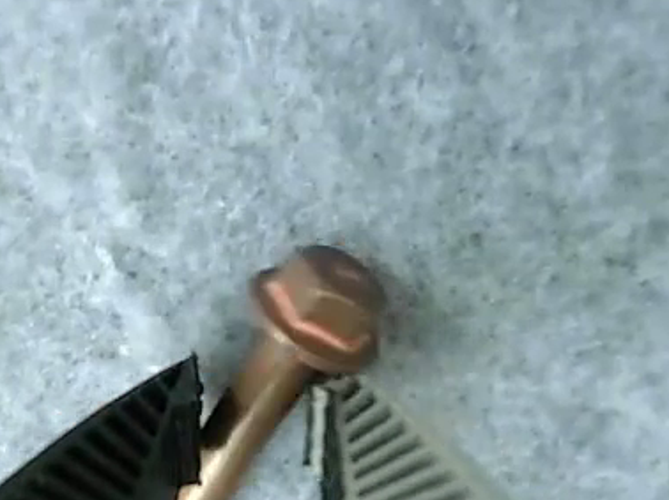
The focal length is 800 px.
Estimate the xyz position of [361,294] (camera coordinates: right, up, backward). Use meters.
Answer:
(0.004, -0.006, -0.111)

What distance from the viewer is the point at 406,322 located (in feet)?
0.401

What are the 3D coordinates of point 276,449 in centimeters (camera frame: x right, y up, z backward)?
(-0.9, -3.2, -12.9)

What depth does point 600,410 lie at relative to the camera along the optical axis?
5.22 inches

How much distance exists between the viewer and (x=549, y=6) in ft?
0.348

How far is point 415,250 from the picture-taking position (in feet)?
0.386

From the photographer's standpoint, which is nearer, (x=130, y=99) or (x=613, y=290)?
(x=130, y=99)

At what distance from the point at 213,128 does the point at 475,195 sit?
0.125 ft

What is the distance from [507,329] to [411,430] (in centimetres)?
2.7

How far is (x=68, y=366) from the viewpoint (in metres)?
0.118

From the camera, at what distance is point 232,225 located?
11.2 cm

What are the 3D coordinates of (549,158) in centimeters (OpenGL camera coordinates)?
(2.9, 1.3, -11.4)

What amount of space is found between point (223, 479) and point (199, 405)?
0.016 m

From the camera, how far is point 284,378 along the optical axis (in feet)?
0.378

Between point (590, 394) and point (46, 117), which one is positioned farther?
point (590, 394)

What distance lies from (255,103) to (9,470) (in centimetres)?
7.2

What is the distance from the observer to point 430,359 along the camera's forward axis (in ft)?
0.411

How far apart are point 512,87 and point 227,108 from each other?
3.8cm

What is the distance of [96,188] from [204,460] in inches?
1.83

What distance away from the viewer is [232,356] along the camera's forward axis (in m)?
0.121

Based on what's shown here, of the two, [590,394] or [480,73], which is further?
[590,394]
